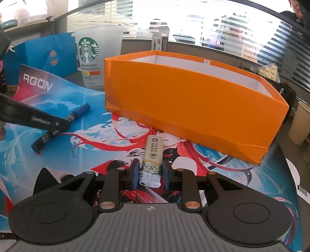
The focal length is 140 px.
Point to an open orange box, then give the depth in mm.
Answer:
(194, 104), 174 mm

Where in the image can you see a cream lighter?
(151,161)

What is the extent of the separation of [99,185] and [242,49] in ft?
3.47

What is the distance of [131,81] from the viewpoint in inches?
8.07

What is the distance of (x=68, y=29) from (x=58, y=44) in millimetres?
369

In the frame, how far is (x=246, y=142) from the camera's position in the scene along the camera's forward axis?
6.32 inches

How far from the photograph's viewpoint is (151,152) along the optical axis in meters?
0.15

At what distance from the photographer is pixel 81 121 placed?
24.6cm

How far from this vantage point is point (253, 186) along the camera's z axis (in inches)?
5.66

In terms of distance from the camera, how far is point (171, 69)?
16.7 centimetres

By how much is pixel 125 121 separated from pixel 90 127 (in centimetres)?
6.2

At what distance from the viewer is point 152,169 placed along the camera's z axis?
5.38 inches

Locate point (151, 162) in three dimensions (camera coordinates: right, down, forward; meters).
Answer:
(0.002, 0.033, 0.142)

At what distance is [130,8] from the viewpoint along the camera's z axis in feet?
2.79

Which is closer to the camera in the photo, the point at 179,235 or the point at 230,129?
the point at 179,235

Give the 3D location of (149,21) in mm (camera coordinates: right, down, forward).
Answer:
(-1, -808, 875)

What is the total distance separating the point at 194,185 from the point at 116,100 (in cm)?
20.3

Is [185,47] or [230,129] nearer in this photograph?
[230,129]

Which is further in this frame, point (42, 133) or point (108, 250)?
point (42, 133)
